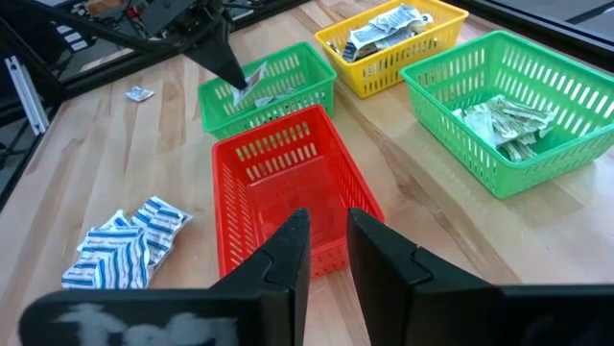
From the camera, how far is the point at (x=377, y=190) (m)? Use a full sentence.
Along the camera's viewing axis, the point at (x=377, y=190) is 0.288m out.

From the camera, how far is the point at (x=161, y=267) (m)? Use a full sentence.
Along the camera's viewing axis, the point at (x=161, y=267) is 0.291m out.

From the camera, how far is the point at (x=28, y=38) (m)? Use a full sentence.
Along the camera's viewing axis, the point at (x=28, y=38) is 0.612m out.

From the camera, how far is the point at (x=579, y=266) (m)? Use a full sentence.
Along the camera's viewing axis, the point at (x=579, y=266) is 0.203m out.

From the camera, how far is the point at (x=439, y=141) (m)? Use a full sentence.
Along the camera's viewing axis, the point at (x=439, y=141) is 0.305m out.

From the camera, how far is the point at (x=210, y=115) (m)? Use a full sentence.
Along the camera's viewing axis, the point at (x=210, y=115) is 0.370m out.

